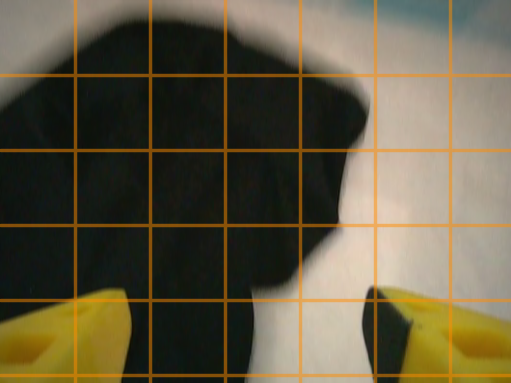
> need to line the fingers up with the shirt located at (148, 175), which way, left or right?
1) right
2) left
2) left
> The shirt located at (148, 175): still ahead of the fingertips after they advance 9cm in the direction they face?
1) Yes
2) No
1) Yes
